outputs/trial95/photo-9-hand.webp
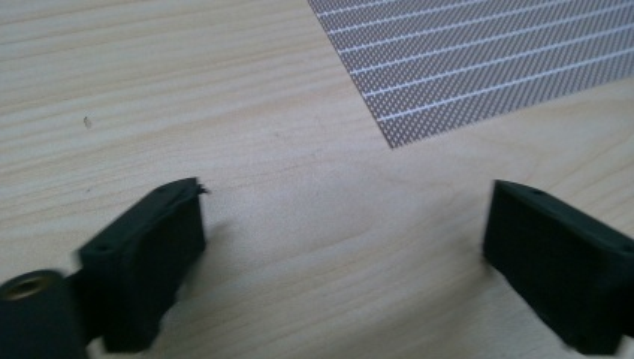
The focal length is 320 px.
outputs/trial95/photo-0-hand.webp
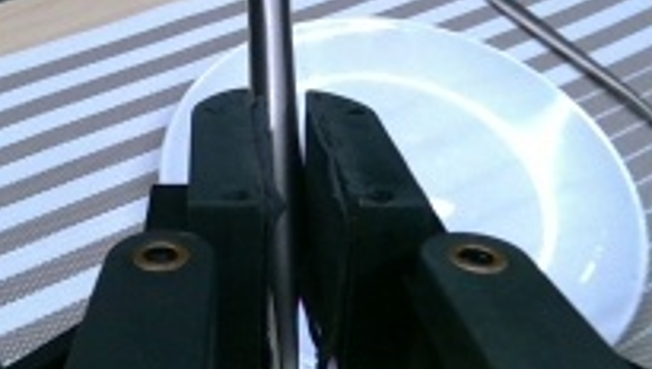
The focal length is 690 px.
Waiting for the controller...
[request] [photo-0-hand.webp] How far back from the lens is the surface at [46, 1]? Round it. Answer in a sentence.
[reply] The distance between the lens and the surface at [46, 1] is 37 cm.
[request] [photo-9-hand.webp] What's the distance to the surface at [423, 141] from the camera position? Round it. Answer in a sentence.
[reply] The range from the camera to the surface at [423, 141] is 12 cm.
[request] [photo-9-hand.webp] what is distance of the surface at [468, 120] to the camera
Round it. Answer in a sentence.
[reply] The surface at [468, 120] appears at a camera distance of 12 cm.
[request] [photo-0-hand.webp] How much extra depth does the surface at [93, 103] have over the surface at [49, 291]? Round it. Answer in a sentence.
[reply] Along the optical axis, the surface at [93, 103] lies beyond the surface at [49, 291] by 6 cm.
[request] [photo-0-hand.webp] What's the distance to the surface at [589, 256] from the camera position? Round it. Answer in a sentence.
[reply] In camera coordinates, the surface at [589, 256] has a depth of 30 cm.
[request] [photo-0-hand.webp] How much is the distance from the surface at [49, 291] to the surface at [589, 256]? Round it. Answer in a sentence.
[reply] Between the surface at [49, 291] and the surface at [589, 256], the distance is 22 cm.
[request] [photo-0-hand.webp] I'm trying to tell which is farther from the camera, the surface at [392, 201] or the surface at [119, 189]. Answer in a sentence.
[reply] Comparing how far the surface at [392, 201] and the surface at [119, 189] are from the camera, the farther is the surface at [119, 189].
